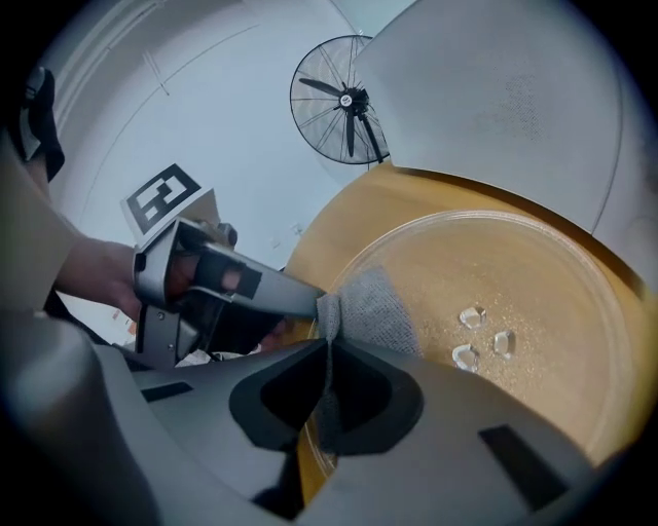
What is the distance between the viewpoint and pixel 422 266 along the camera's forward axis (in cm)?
12.9

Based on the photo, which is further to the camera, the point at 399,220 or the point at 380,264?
the point at 399,220

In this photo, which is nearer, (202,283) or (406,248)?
(202,283)

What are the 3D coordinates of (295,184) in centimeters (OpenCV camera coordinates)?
(-27.8, -63.0, 114.9)

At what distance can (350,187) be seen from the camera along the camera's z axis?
38.2 centimetres

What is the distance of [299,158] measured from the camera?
3.420 feet

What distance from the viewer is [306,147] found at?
1006mm

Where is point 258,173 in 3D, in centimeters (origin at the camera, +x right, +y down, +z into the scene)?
(-54.1, -68.0, 101.7)

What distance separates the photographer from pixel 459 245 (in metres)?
0.123

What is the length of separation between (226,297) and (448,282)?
0.546 feet

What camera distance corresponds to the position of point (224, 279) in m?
0.096

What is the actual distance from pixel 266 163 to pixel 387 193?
43.87 inches

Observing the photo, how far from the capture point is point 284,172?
1070mm

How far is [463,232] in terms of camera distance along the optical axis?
0.127 metres

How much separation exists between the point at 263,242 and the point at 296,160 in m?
0.750

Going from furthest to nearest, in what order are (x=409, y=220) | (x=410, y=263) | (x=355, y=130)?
(x=355, y=130), (x=409, y=220), (x=410, y=263)

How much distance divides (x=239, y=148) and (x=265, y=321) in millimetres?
1301
